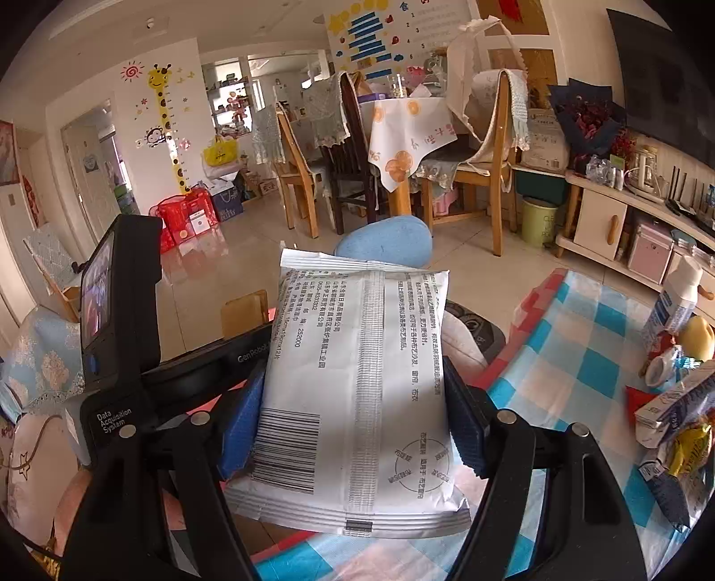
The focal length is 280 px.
which is nearer, the white printed pouch at (358, 393) or the checked cloth at (568, 358)
the white printed pouch
How far is point (479, 241) from where the picture was taken? Give it in centimeters.
approx. 140 cm
What's the camera's distance to point (184, 296)? Give it in centimeters.
approx. 150 cm
Which would the camera see as farther away: point (390, 444) or point (347, 237)?
point (347, 237)
How far does the camera sit from point (213, 197)? Give it in centimeters.
approx. 252 cm
How far is the white printed pouch at (358, 393) from the checked cloth at (568, 358)? Give it in centimeters.
approx. 28 cm
Compute the depth of point (330, 155) in camera coordinates. Give it in centimeters.
approx. 141 cm
